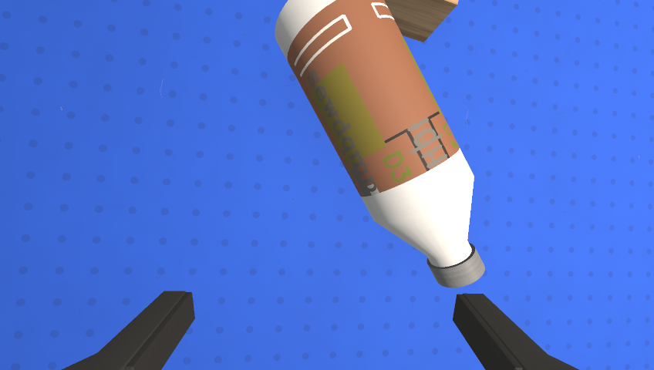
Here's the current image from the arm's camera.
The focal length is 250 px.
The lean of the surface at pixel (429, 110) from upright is 66°.
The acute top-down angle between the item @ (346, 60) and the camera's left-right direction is 61°.
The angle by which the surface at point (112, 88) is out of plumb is 90°.
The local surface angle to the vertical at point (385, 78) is 87°.
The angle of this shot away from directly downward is 8°.
